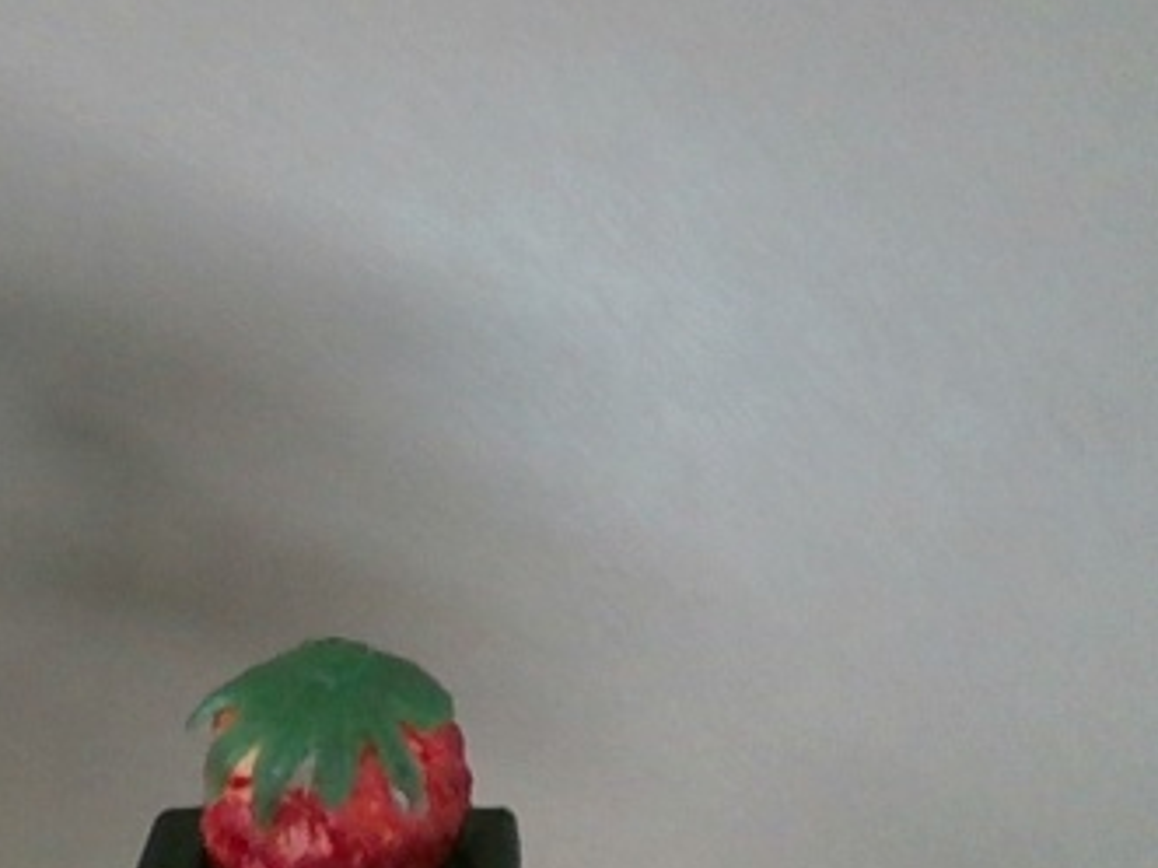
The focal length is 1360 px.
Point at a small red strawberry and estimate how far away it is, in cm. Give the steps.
Position in the image: (334, 761)
Opposite edges: (207, 758), (458, 832)
Size in the image = √((458 - 207)² + (832 - 758)²) = 262 px
True size ≈ 2.8 cm
Depth = focal length · true size / size in the image = 1360 · 2.8 / 262 = 14.5 cm
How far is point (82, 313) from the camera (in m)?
0.294
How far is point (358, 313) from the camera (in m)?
0.296
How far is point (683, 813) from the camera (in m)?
0.307
